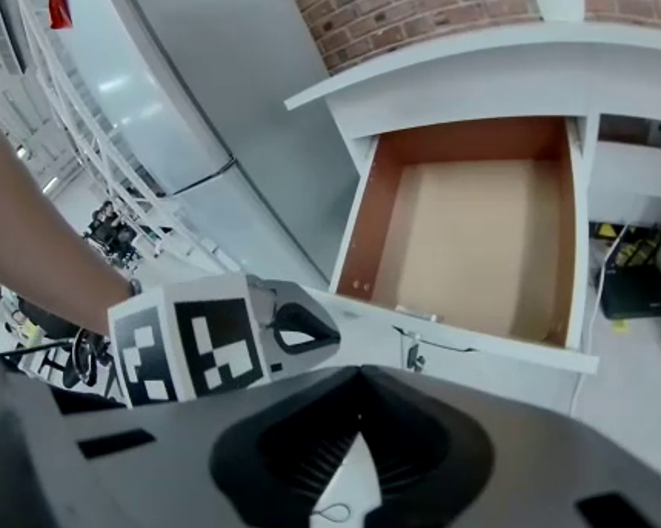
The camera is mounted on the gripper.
Operator: What is the distance between the camera and the surface at (x=403, y=207)?
Robot: 0.400 m.
Operator: is the surface at (x=315, y=114) closer than 2 m to the camera
Robot: Yes.
Operator: What's the camera's distance to the surface at (x=308, y=34)?
Robot: 0.567 m.
Operator: Tell me how far into the scene the surface at (x=506, y=57) sits, measured from the camera.
Robot: 0.129 m.
Operator: distance the surface at (x=506, y=57) and the surface at (x=308, y=34)
Robot: 0.754 m.
